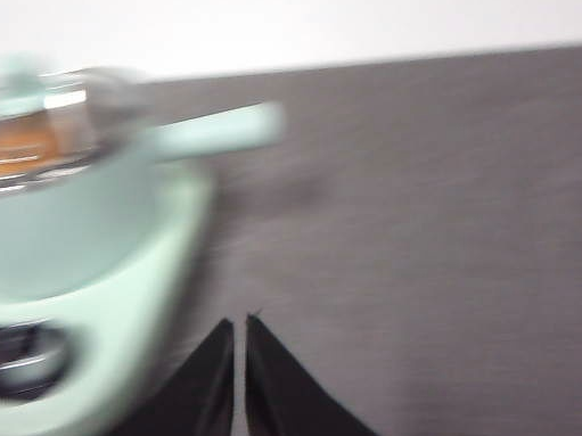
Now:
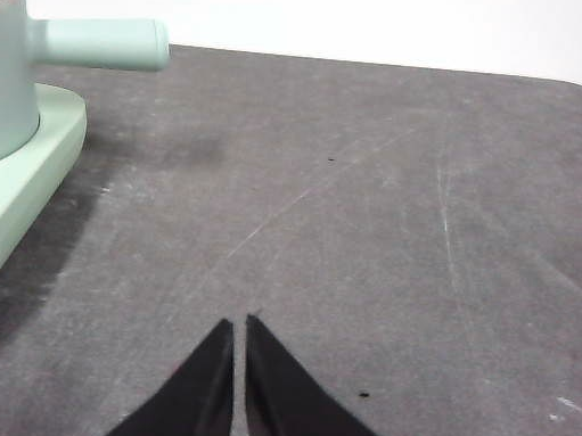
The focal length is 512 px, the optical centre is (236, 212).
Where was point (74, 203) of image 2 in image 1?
[198, 265]
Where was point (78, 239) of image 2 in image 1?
[207, 301]
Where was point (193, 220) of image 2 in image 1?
[301, 270]
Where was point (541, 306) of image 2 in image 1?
out of view
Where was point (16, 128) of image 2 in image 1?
[148, 220]
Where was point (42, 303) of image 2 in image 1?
hidden
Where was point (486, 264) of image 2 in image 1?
out of view
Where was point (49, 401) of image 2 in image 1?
out of view
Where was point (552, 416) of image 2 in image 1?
out of view
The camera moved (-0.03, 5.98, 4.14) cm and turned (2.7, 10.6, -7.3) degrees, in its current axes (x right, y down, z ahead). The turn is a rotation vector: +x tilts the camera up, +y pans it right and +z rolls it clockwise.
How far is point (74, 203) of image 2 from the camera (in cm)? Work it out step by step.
Match in image 1: (198, 265)
Lens distortion: small
Corrected for the turn = (198, 265) rotated by (-2.7, -10.6, 7.3) degrees = (92, 280)
Shift in y = 280 - 203 = 77 px
Pixels from centre = 280 - 212 = 68 px
Depth = (focal length * move down - pixels from centre * move ahead) / shift = (512 * 5.98 - 68 * 4.14) / 77 = (3061.76 - 281.52) / 77 = 2780.24 / 77 = 36.1 cm
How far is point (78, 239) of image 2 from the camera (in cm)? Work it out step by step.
Match in image 1: (207, 301)
Lens distortion: small
Corrected for the turn = (207, 301) rotated by (-2.7, -10.6, 7.3) degrees = (96, 318)
Shift in y = 318 - 239 = 79 px
Pixels from centre = 318 - 212 = 106 px
Depth = (focal length * move down - pixels from centre * move ahead) / shift = (512 * 5.98 - 106 * 4.14) / 79 = (3061.76 - 438.84) / 79 = 2622.92 / 79 = 33.2 cm
